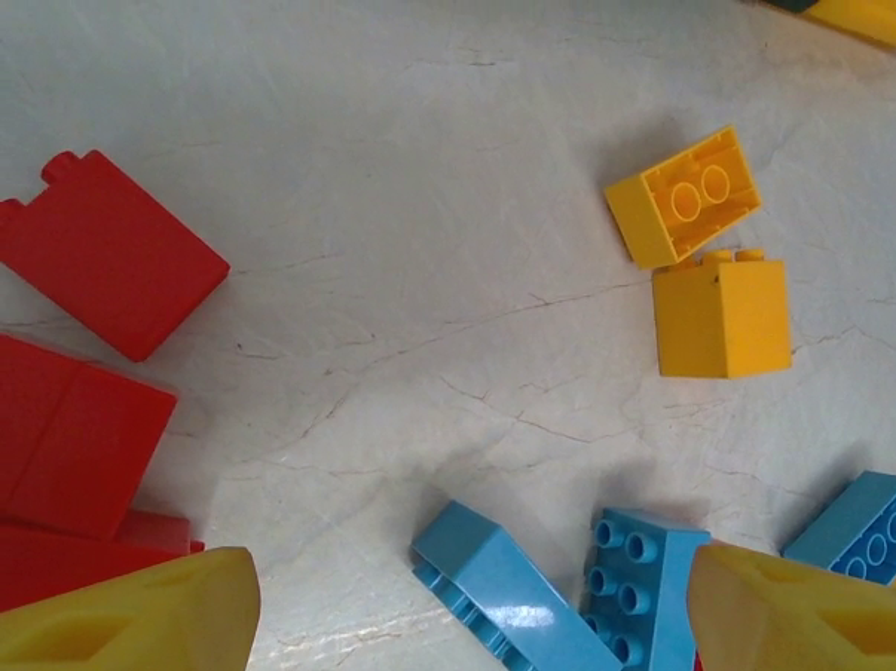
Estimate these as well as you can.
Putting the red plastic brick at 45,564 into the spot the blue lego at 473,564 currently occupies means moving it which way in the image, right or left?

right

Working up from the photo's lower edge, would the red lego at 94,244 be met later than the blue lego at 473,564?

yes

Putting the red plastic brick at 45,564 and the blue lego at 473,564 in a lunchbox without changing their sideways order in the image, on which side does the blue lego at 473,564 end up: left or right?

right

